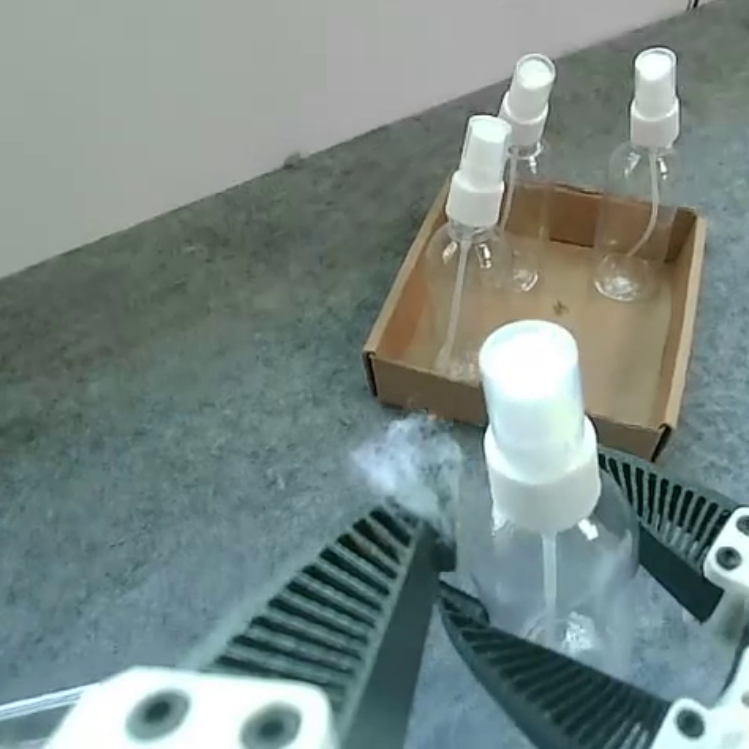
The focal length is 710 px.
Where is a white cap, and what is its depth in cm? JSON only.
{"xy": [656, 101], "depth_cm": 32.3}
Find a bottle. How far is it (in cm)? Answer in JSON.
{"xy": [634, 223], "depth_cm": 40.1}
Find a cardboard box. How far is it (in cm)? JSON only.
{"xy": [634, 345], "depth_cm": 40.6}
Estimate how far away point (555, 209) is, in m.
0.439
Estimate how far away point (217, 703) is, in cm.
7.4
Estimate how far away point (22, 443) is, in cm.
36.9
